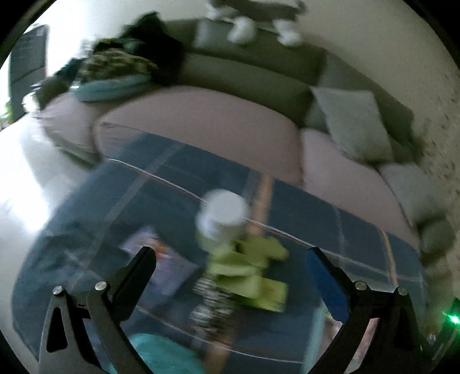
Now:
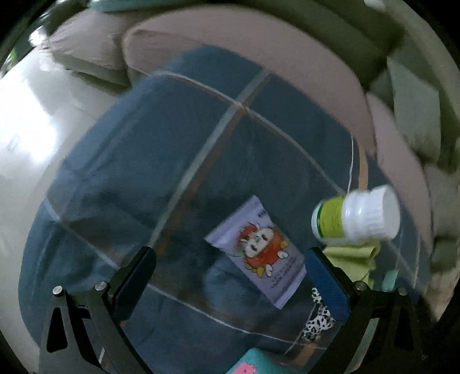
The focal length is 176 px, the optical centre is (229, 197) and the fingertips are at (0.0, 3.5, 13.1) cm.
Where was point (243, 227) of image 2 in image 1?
[138, 239]
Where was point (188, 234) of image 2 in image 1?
[108, 243]
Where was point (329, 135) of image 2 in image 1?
[223, 177]
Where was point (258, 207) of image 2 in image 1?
[149, 228]
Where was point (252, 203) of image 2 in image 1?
[146, 226]
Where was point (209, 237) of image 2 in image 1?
[120, 244]
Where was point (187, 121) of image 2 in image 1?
[116, 186]
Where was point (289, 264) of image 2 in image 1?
[172, 263]
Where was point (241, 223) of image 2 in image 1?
[138, 236]
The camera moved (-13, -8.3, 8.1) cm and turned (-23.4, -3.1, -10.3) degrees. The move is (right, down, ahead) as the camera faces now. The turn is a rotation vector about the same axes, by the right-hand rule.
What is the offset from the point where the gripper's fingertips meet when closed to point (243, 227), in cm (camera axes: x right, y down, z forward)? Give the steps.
Match in image 1: (138, 239)
Lens distortion: too large to triangulate
Estimated depth: about 15.0 cm
Right of the camera = (x - centre x) * depth / focal length = (243 - 229) * 15.0 / 176 = 1.2 cm
Down from the camera = (y - centre y) * depth / focal length = (227 - 197) * 15.0 / 176 = 2.6 cm
From the fingertips = (right, down, depth) - fingertips = (1.2, 2.6, 15.0) - (0.0, 3.5, 13.1) = (1.2, -0.9, 1.9) cm
If I closed now, would that point be between the fingertips? no
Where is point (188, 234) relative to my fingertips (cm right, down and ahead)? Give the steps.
Match in image 1: (108, 243)
Lens distortion: too large to triangulate
Estimated depth: about 13.9 cm
Right of the camera: about -3.3 cm
Down from the camera: about 3.1 cm
From the fingertips = (right, down, depth) - fingertips = (-3.3, 3.1, 13.9) - (0.0, 3.5, 13.1) = (-3.3, -0.4, 0.8) cm
If I closed now, would that point be between the fingertips? maybe
